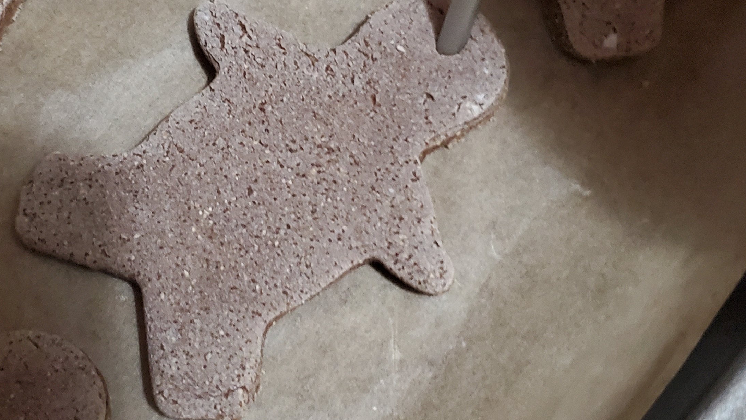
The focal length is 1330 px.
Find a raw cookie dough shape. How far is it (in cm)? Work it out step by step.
Location: (268, 190)
Opposite edges: (136, 281), (492, 34)
Apparent size = sqrt((492 - 136)**2 + (281 - 34)**2) = 433 px
Actual size ~ 7.1 cm
Distance from the camera = focal length * actual size / apparent size = 1330 * 7.1 / 433 = 21.8 cm
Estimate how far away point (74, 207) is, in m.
0.21
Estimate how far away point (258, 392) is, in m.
0.22
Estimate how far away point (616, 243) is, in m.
0.23
